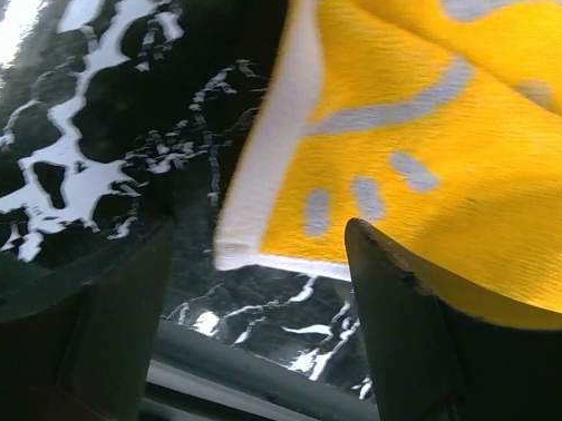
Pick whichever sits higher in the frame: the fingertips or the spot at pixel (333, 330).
The fingertips.
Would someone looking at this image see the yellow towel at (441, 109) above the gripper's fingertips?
Yes.
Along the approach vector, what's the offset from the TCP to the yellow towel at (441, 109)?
0.8 in.
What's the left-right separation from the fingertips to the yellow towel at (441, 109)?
2.2 in right.
